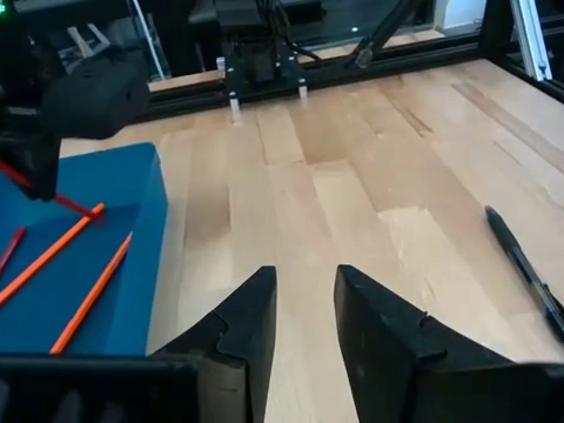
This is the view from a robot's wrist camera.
Q: Bucketing x into two bins where bin 0 is the left half, which does the orange pencil located at (94, 294) fall in, column 0 or column 1?
A: Column 0
Q: In the camera image, which way should you not move to go from the black pen located at (562, 323) toward the red pencil located at (0, 264), right or left?
A: Right
Q: Which would a lidar pulse from the camera bounce back from sooner: the red pencil located at (0, 264) or the black pen located at (562, 323)?
A: The black pen
Q: A rope from the camera is just long enough to reach the red pencil located at (0, 264). Would it reach the black pen located at (562, 323) too?
A: Yes
Q: Reading the image from its left edge, does the red pencil located at (0, 264) come later than the black pen located at (562, 323)?
A: No
Q: Is a leftward sweep from the image centre the one that risks meeting the orange pencil located at (94, 294)?
A: Yes
